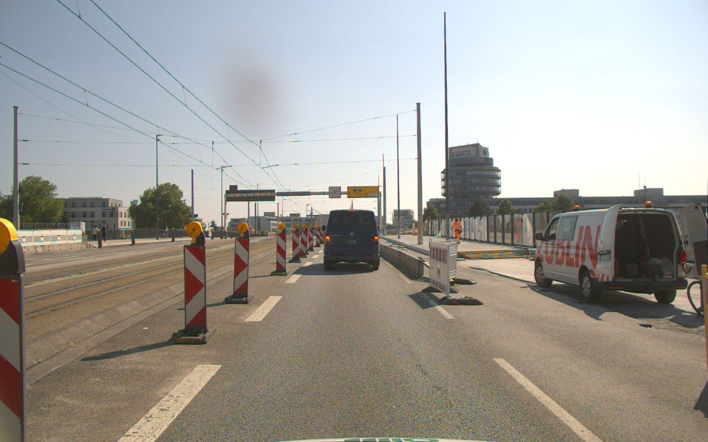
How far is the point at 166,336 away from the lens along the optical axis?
800 cm

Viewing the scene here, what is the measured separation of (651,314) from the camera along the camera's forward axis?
11.1 metres

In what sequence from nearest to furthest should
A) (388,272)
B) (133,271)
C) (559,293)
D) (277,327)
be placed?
(277,327), (559,293), (133,271), (388,272)

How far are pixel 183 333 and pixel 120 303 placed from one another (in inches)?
109

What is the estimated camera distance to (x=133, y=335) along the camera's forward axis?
8010 millimetres

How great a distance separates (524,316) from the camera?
1006 cm

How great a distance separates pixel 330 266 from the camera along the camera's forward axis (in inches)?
765

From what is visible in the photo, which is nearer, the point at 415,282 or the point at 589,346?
the point at 589,346

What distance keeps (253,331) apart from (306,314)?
1903 mm

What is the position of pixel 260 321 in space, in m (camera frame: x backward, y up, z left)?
(-9.23, -1.55, 1.54)

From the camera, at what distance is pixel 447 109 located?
104ft

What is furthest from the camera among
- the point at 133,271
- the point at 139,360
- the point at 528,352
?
the point at 133,271

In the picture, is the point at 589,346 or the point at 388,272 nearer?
the point at 589,346

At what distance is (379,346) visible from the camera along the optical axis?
24.5ft

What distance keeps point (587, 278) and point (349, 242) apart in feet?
26.3

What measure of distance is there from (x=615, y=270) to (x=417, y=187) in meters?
30.1

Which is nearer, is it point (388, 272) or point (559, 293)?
point (559, 293)

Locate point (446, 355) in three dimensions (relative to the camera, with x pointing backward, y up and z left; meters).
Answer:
(-6.99, -1.55, -1.02)

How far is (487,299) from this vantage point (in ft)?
40.5

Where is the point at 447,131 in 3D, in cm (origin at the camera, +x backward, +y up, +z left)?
(-3164, 435, -464)

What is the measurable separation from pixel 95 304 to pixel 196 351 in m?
3.74

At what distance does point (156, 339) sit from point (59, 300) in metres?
3.95

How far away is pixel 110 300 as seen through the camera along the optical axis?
10.4 m
